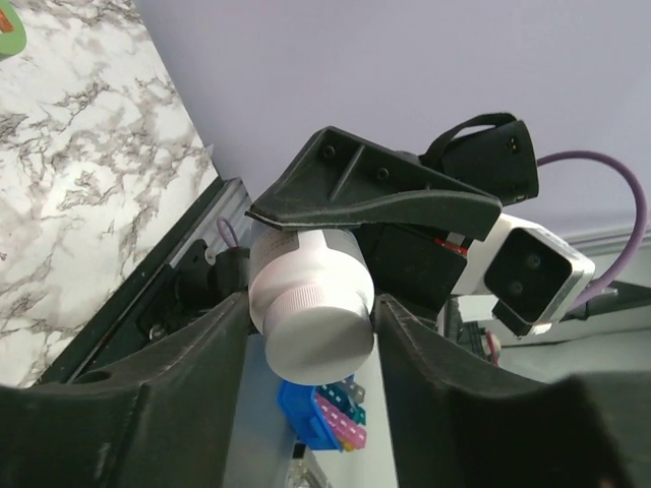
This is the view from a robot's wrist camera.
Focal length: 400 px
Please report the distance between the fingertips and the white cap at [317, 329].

1.8 cm

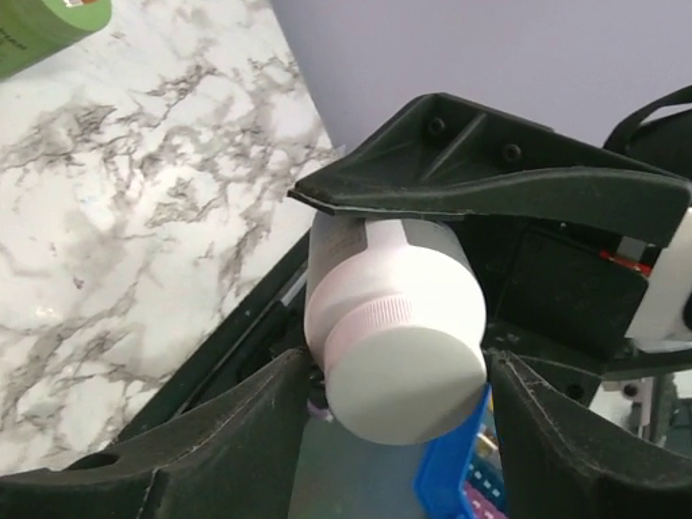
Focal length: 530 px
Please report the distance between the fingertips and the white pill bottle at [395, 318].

3.4 cm

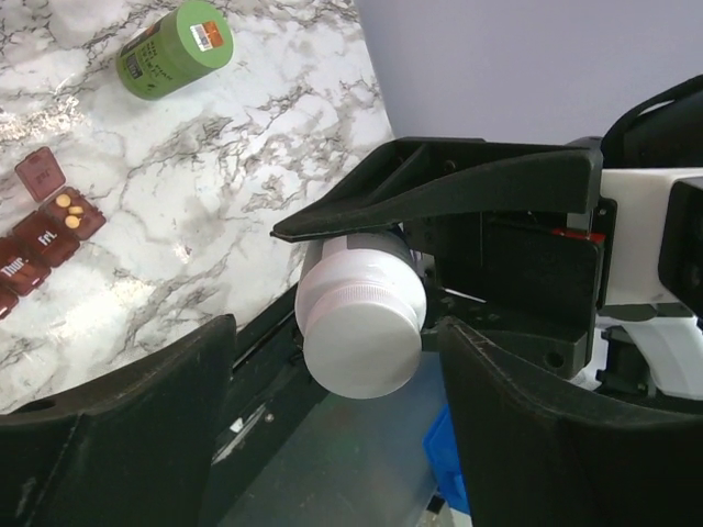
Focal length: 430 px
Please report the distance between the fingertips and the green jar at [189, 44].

27.7 cm

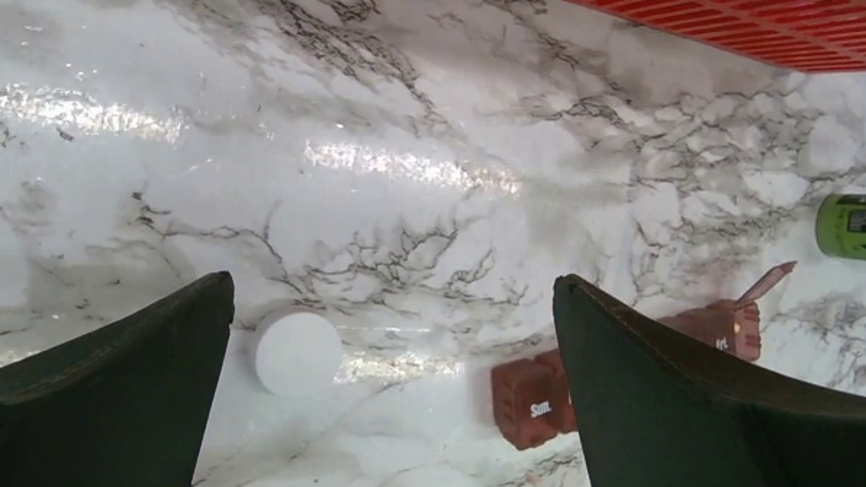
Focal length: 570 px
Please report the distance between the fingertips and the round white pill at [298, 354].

11.5 cm

